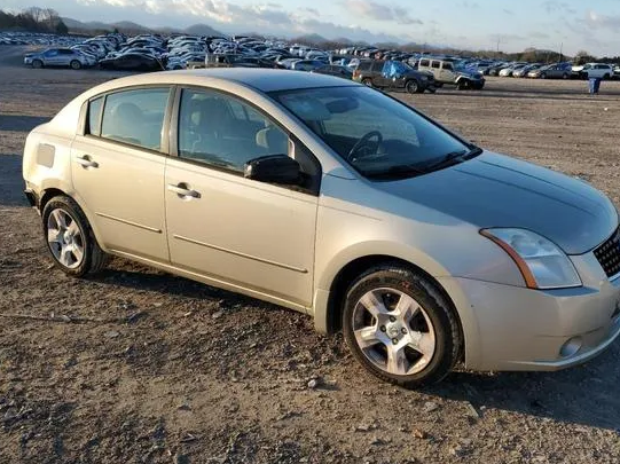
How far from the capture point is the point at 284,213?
3845 mm

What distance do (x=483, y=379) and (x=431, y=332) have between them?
587 millimetres

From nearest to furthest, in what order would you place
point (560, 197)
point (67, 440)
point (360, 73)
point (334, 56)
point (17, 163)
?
point (67, 440), point (560, 197), point (17, 163), point (360, 73), point (334, 56)

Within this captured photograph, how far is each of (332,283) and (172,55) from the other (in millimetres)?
48476

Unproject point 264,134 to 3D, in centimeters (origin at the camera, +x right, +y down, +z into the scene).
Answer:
(-29, -62, 406)

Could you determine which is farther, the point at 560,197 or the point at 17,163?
the point at 17,163

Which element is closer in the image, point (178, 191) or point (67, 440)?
point (67, 440)

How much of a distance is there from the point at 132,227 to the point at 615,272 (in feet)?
10.7

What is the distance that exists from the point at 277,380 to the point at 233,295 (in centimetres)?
129

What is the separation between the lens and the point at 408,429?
3320 millimetres

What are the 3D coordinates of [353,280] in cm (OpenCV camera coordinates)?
(26, 28, 374)

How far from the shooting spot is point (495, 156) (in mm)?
4692

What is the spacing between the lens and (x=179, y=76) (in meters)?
4.64

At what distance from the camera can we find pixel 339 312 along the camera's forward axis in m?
3.87

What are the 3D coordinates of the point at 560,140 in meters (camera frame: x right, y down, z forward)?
(5.72, -2.09, 14.43)

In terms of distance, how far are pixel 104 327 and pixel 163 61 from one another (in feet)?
140

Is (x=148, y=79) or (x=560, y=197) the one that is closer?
(x=560, y=197)

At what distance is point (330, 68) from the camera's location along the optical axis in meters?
35.2

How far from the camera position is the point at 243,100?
421cm

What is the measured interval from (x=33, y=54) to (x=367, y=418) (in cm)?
5037

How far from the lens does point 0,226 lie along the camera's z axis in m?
6.80

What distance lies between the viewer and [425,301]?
3405 millimetres

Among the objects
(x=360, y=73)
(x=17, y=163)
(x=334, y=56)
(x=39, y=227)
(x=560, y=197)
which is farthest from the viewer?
(x=334, y=56)
